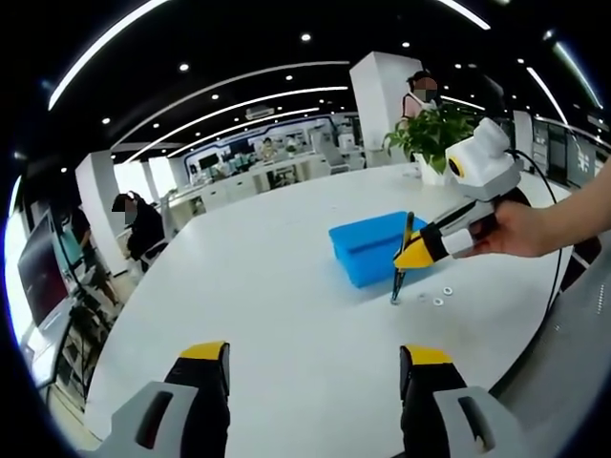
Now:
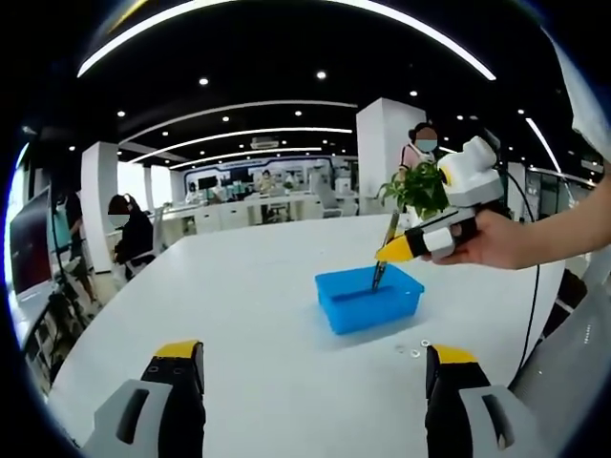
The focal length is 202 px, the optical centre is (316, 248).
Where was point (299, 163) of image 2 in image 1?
[298, 126]
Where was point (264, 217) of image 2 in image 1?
[272, 182]
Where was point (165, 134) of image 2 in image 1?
[156, 125]
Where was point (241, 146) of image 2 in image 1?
[236, 119]
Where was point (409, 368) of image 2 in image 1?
[433, 317]
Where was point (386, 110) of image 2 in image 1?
[379, 63]
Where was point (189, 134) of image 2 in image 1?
[180, 119]
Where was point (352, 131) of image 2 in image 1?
[348, 87]
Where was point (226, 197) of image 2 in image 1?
[230, 172]
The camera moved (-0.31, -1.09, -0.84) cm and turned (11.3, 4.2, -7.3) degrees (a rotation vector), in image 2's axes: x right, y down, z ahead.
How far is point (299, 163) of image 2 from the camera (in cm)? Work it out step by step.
In image 1: (298, 126)
Lens distortion: too large to triangulate
Depth ≈ 518.9 cm
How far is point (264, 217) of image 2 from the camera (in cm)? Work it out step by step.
In image 1: (272, 182)
Lens distortion: small
Corrected for the turn = (272, 182) rotated by (-11.3, -4.2, 7.3) degrees = (265, 217)
Parallax in x = 265 − 264 = 1 px, too small to triangulate
Depth ≈ 512.9 cm
